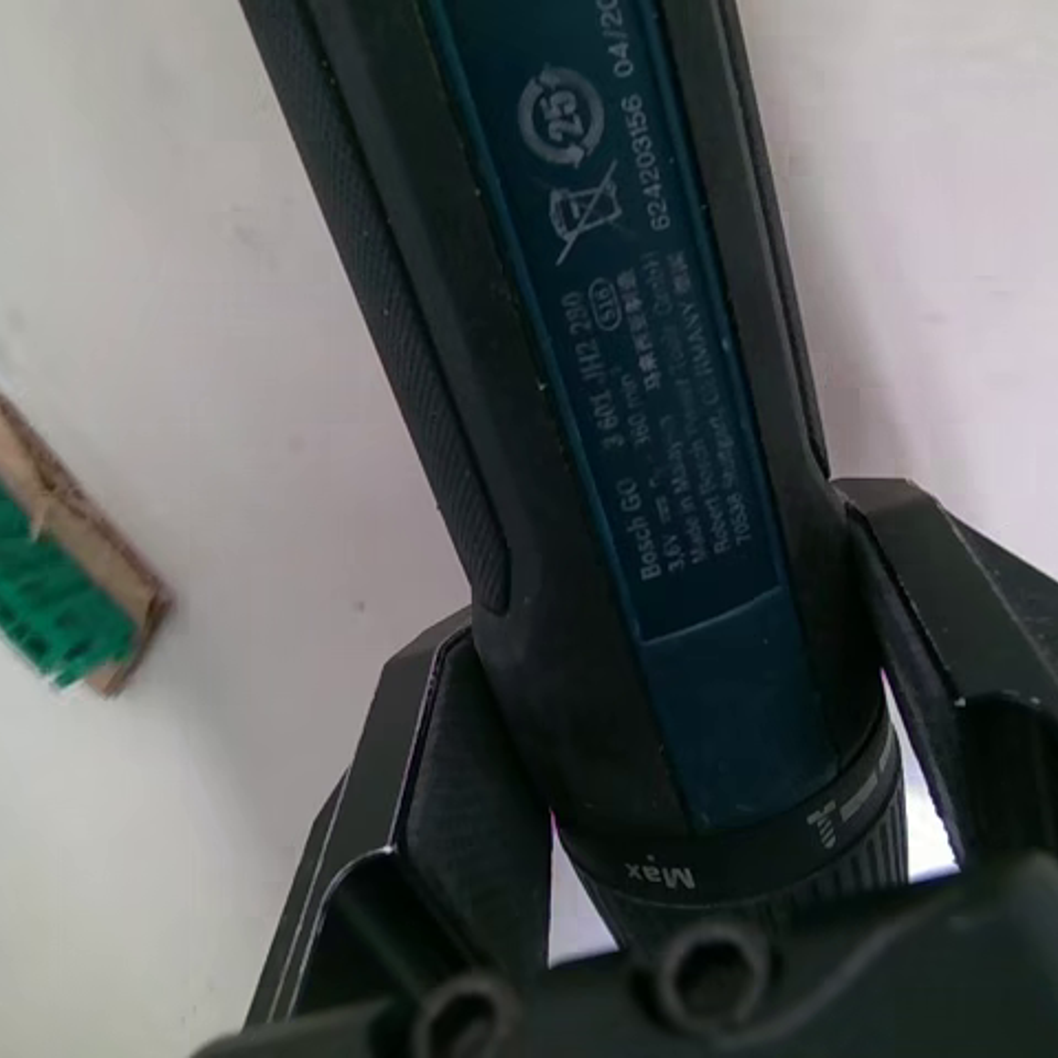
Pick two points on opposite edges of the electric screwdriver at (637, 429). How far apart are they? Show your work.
Real size ≈ 3.1 cm
Endpoints: (437, 501), (807, 369)
Size in the image = √((807 − 437)² + (501 − 369)²) = 393 px
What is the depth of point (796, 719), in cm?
7.4
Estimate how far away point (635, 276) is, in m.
0.06
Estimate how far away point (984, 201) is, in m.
0.10
